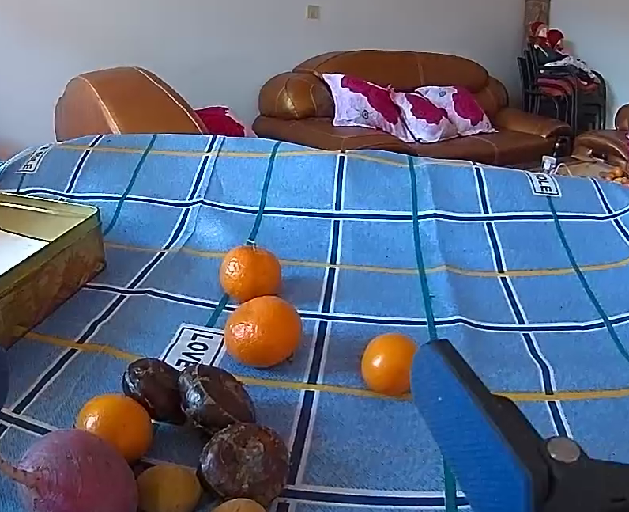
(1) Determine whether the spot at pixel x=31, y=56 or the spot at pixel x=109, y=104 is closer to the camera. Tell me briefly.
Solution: The spot at pixel x=109, y=104 is in front.
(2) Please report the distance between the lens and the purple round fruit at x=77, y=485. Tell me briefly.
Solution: Around 14.9 cm.
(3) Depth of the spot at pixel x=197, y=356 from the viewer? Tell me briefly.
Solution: I'd estimate 29.9 cm.
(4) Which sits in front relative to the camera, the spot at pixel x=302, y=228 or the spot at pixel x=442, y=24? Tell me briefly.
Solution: Closer: the spot at pixel x=302, y=228
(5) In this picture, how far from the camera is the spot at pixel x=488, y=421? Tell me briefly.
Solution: Roughly 8.3 cm from the viewpoint.
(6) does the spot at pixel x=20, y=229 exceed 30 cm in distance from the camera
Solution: yep
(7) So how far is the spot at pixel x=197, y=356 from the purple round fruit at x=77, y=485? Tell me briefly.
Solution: I get 15.2 cm.
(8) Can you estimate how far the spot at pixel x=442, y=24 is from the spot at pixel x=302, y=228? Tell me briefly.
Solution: The distance is about 355.8 cm.
